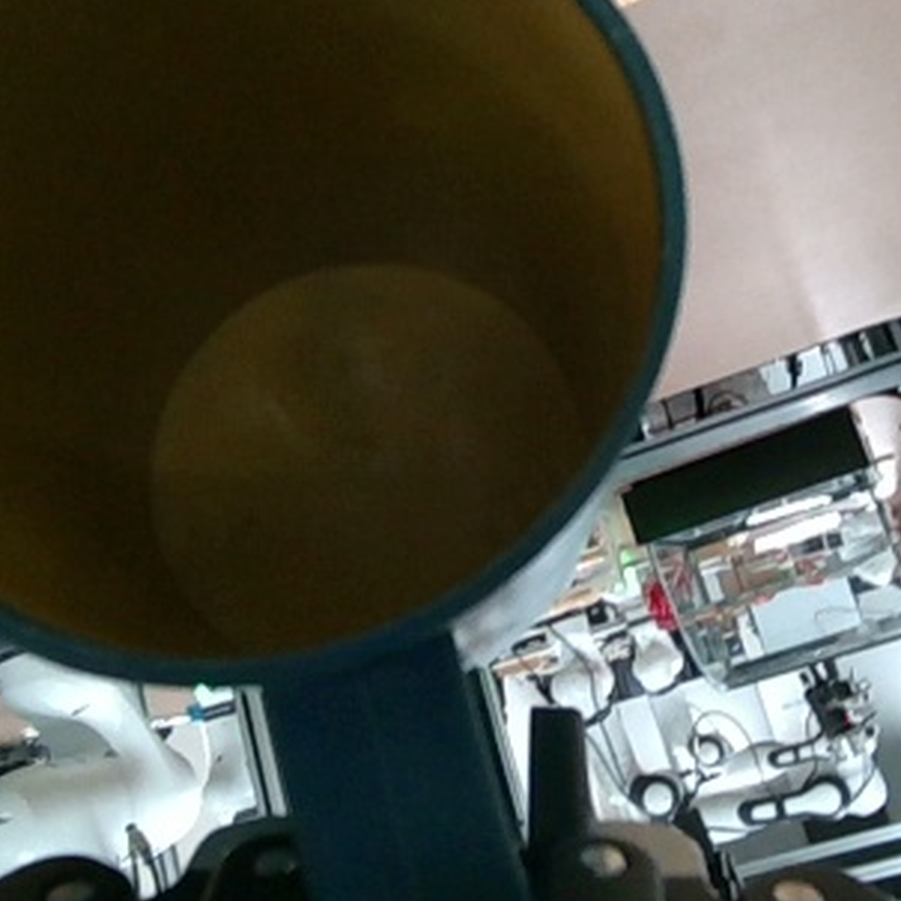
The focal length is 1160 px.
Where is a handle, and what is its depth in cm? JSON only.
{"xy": [386, 753], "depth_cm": 10.5}
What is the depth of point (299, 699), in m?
0.104
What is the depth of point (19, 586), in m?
0.106
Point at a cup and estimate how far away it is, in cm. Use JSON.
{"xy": [240, 216], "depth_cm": 16.3}
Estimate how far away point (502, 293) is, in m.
0.176
